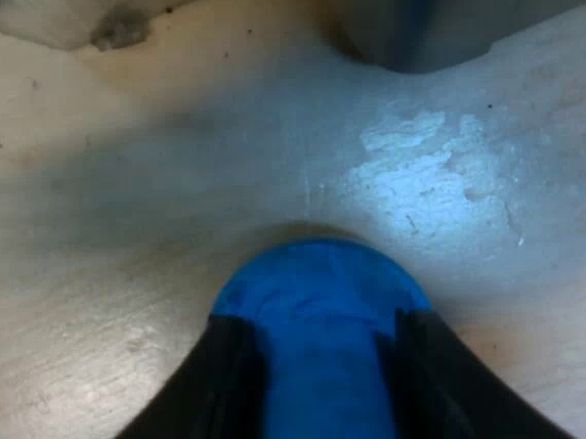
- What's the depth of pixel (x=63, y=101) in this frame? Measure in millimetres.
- about 136 millimetres
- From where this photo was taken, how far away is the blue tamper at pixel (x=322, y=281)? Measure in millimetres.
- about 118 millimetres
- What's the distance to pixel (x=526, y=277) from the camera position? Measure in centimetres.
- about 14.7 centimetres
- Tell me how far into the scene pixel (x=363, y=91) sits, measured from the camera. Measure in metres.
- about 0.138 metres
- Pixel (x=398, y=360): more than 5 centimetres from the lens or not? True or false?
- true
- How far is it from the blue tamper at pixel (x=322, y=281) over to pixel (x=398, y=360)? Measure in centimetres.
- about 2.0 centimetres
